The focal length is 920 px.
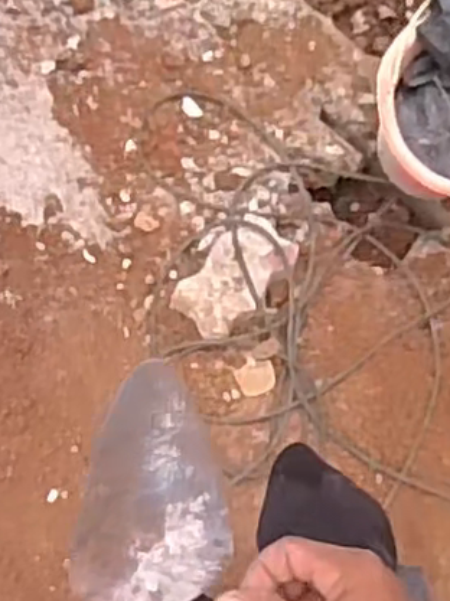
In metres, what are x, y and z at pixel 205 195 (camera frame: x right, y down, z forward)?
(-0.031, -0.164, 1.460)

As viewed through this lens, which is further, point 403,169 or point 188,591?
point 403,169

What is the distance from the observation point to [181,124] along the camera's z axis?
1505 millimetres

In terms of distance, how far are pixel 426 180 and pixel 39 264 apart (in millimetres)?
589

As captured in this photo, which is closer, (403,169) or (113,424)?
(113,424)

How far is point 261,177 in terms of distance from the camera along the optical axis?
58.47 inches

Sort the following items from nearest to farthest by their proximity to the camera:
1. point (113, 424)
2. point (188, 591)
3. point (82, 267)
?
point (113, 424) → point (188, 591) → point (82, 267)

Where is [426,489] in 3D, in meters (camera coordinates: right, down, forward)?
(0.269, 0.253, 1.232)

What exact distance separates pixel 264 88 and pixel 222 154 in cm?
14.4

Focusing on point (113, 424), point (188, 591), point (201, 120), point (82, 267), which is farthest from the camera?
point (201, 120)

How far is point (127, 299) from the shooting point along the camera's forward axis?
4.481ft

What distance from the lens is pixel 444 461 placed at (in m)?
1.227

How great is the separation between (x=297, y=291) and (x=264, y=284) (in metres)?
0.066

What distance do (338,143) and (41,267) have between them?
20.75 inches

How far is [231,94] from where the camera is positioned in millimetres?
1539

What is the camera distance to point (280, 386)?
1336mm

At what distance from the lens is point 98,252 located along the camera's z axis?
4.539ft

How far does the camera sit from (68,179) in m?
1.397

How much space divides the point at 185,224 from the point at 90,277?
0.566ft

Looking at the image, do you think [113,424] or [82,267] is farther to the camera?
[82,267]

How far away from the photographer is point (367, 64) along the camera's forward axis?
156.1 cm

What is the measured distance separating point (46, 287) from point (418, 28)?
26.13 inches

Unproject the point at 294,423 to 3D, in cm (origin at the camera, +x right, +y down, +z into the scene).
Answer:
(9.9, 17.4, 130.7)
